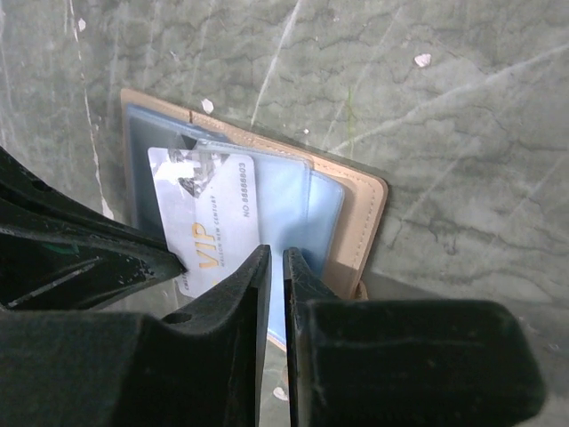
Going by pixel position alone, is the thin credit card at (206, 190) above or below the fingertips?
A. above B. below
A
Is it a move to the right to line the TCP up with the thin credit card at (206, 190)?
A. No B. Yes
A
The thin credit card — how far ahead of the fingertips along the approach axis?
27 millimetres
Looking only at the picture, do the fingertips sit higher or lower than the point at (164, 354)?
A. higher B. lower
A
